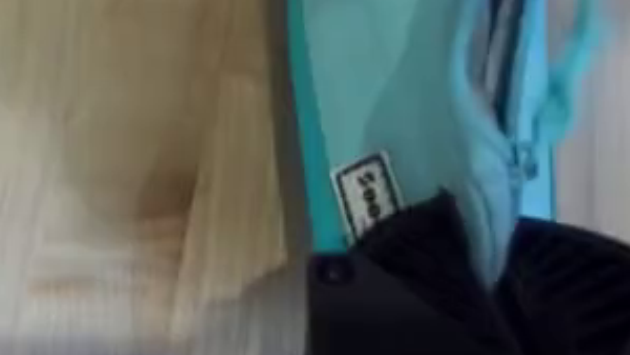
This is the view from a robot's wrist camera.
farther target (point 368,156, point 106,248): Point 106,248
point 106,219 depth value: 255 mm
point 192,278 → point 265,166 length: 49 mm
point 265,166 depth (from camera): 277 mm
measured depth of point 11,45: 265 mm
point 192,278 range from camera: 258 mm
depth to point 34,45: 267 mm
